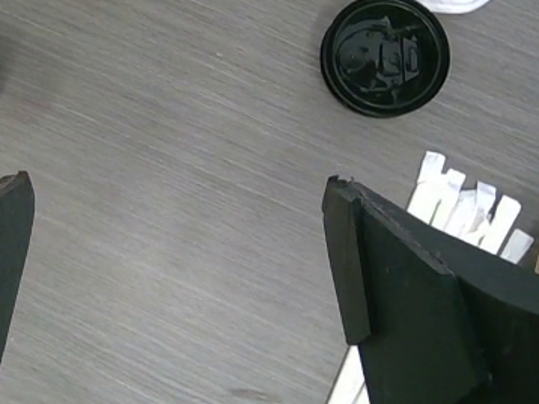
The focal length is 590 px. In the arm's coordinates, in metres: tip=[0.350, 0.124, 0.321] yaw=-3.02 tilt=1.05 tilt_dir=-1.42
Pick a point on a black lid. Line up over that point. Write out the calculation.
Black lid: pixel (384, 61)
Going straight down, the gripper lands at: (201, 214)
Error right in the picture ~ 0.136 m
Error up in the picture ~ 0.114 m
Picture right, in the arm's axes = (cos(yaw), sin(yaw)) = (cos(-3.02), sin(-3.02)) = (-0.993, -0.121)
Picture up, in the arm's axes = (-sin(yaw), cos(yaw)) = (0.121, -0.993)
Move = error right * picture right + error up * picture up = 0.136 * (-0.993, -0.121) + 0.114 * (0.121, -0.993) = (-0.121, -0.130) m
Goal = tip + move = (0.350, 0.124) + (-0.121, -0.130) = (0.229, -0.006) m
Distance to move = sqrt((-0.121)**2 + (-0.130)**2) = 0.178 m
Lined up before moving (within 0.02 m)? 0.178 >= 0.02, so no
